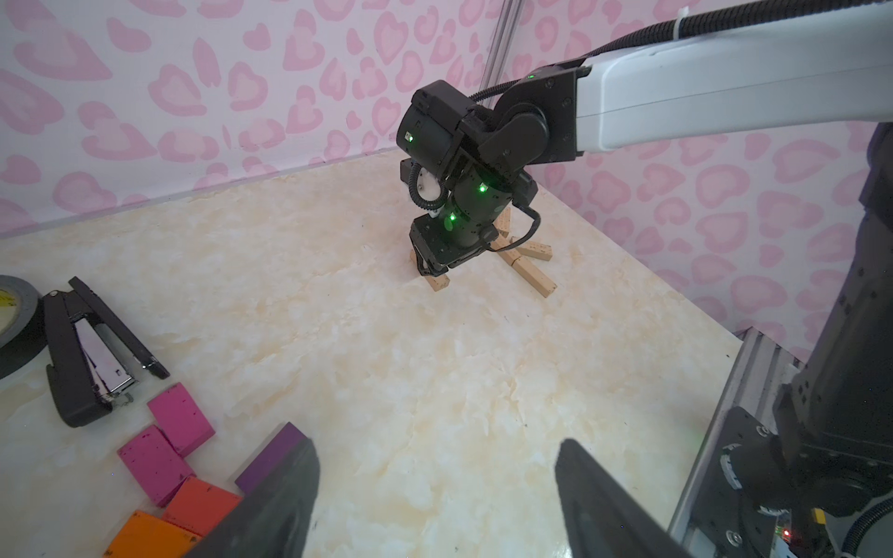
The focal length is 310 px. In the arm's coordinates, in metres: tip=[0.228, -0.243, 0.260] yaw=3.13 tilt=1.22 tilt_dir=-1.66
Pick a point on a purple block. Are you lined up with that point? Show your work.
Purple block: pixel (271, 446)
Going straight down, the gripper lands at: (376, 540)
Gap right in the image: about -0.108 m
Gap up in the image: about 0.063 m
Image right, in the arm's axes = (cos(yaw), sin(yaw)) = (cos(3.13), sin(3.13)) = (-1.000, 0.012)
Image up, in the arm's axes = (-sin(yaw), cos(yaw)) = (-0.012, -1.000)
Move = gap right * image right + gap up * image up = -0.108 * (-1.000, 0.012) + 0.063 * (-0.012, -1.000) = (0.107, -0.064) m
Goal = tip + move = (0.228, -0.243) + (0.107, -0.064) = (0.335, -0.307) m
Distance to move = sqrt(0.107^2 + (-0.064)^2) = 0.125 m
Lined up (within 0.02 m)? 0.125 >= 0.02, so no
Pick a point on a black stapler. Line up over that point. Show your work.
Black stapler: pixel (92, 348)
Going straight down, the gripper lands at: (376, 540)
Gap right in the image: about -0.294 m
Gap up in the image: about 0.132 m
Image right, in the arm's axes = (cos(yaw), sin(yaw)) = (cos(3.13), sin(3.13)) = (-1.000, 0.012)
Image up, in the arm's axes = (-sin(yaw), cos(yaw)) = (-0.012, -1.000)
Move = gap right * image right + gap up * image up = -0.294 * (-1.000, 0.012) + 0.132 * (-0.012, -1.000) = (0.292, -0.136) m
Goal = tip + move = (0.228, -0.243) + (0.292, -0.136) = (0.520, -0.379) m
Distance to move = sqrt(0.292^2 + (-0.136)^2) = 0.322 m
Lined up already (within 0.02 m)? 0.322 >= 0.02, so no
